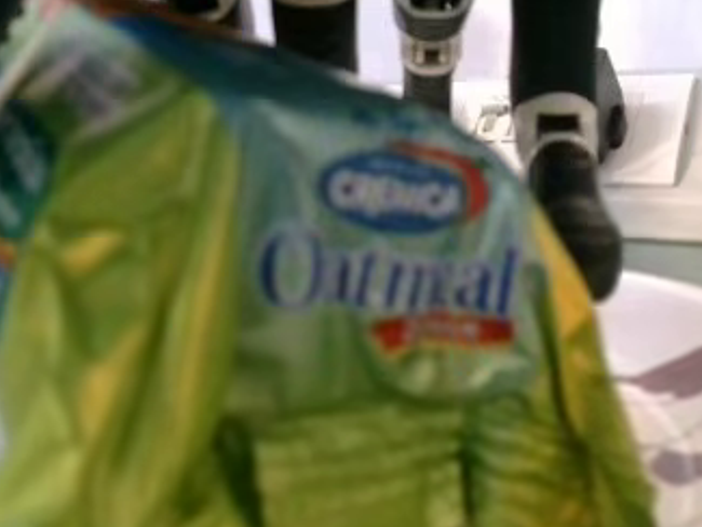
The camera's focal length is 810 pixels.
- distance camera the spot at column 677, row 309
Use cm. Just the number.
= 16.0
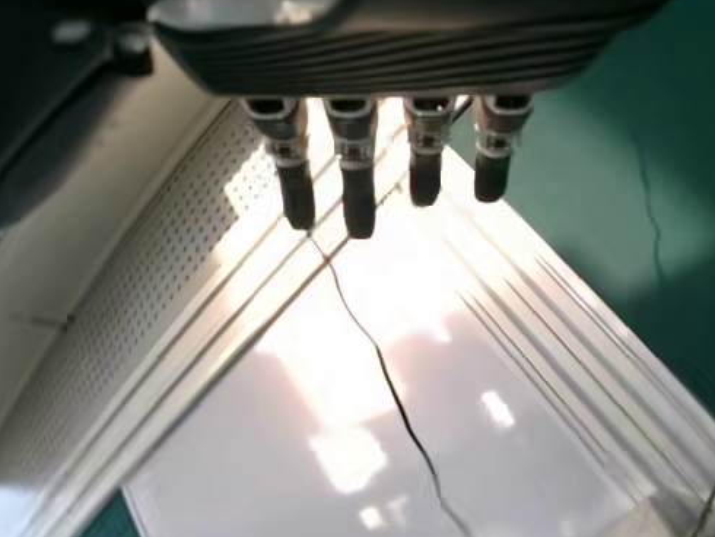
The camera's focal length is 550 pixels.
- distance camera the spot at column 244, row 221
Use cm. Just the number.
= 83.6
